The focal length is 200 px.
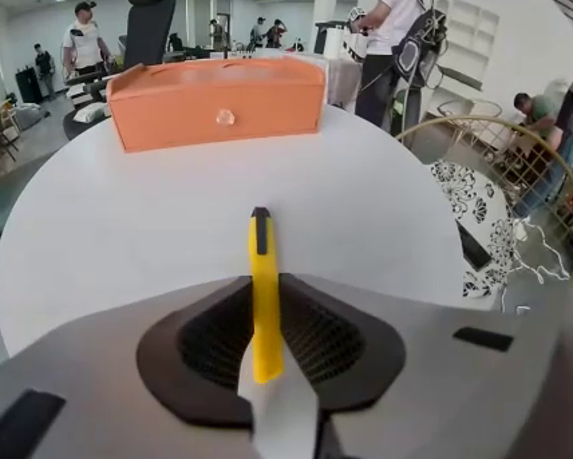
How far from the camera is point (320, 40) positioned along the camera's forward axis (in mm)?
1605

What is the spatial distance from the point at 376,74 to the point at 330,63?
0.916 ft

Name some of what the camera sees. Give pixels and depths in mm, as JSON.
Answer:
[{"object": "knife", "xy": [264, 288], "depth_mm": 113}, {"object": "orange box", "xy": [217, 103], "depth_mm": 162}]

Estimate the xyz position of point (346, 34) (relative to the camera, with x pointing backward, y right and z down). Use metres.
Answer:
(-0.982, 0.466, -1.329)

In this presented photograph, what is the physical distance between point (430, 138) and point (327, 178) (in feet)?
8.864

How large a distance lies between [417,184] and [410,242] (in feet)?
0.274

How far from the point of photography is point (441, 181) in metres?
0.477

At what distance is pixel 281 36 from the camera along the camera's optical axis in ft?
11.097

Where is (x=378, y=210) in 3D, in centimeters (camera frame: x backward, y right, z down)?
(-15.9, 7.5, -1.3)

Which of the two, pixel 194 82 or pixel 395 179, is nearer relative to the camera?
pixel 194 82

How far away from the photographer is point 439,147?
6.259 ft

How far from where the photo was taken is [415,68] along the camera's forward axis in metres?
0.706

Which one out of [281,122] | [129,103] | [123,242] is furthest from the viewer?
[281,122]

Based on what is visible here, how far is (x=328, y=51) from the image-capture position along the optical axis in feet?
3.633

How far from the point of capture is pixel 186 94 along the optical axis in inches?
5.71

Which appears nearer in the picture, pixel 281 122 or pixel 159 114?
pixel 159 114

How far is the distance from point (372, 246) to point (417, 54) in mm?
1107

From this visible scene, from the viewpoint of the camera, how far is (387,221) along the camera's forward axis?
0.503ft
